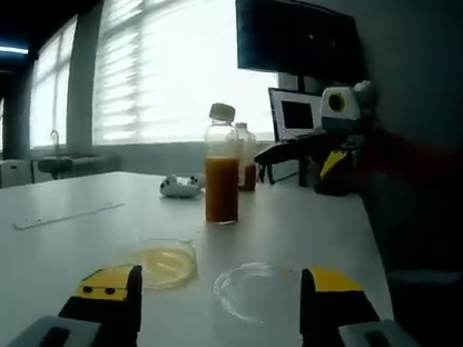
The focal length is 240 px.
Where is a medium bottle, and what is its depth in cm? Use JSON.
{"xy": [222, 135], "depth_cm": 43.7}
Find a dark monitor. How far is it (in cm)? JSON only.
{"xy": [286, 35], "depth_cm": 85.0}
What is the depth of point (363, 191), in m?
1.039
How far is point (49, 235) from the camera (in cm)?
35.3
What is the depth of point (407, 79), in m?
0.855
